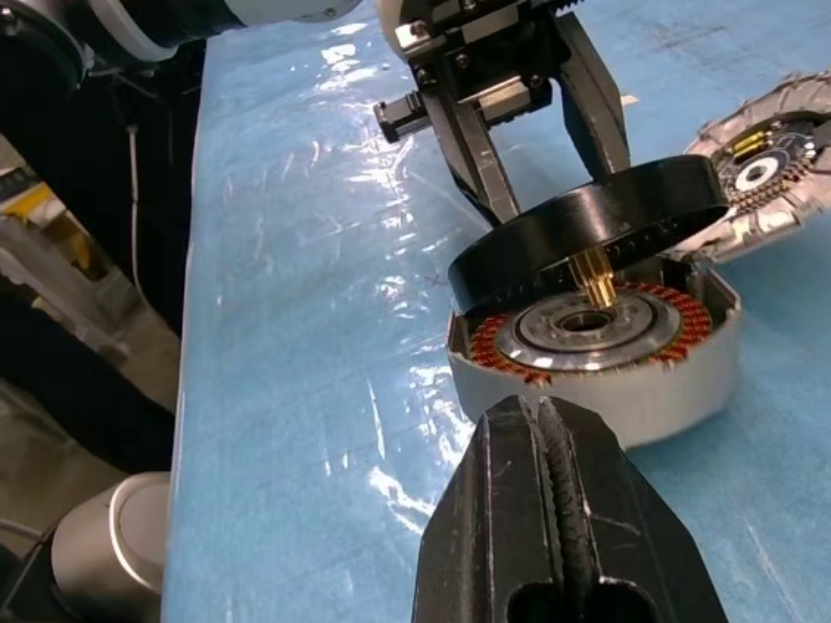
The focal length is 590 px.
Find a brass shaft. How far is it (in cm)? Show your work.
Position in the image: (591, 268)
Edge pixels: (580, 286), (612, 271)
Span in pixels = √((612 − 580)² + (286 − 271)²) = 35 px
Actual span ≈ 1.0 cm
Distance = focal length × actual span ÷ span in pixels = 590 × 1.0 ÷ 35 = 16.9 cm
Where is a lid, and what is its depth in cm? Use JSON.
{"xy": [803, 143], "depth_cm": 19.3}
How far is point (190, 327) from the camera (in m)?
0.294
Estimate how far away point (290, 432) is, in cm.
23.0
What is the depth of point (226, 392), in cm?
25.5
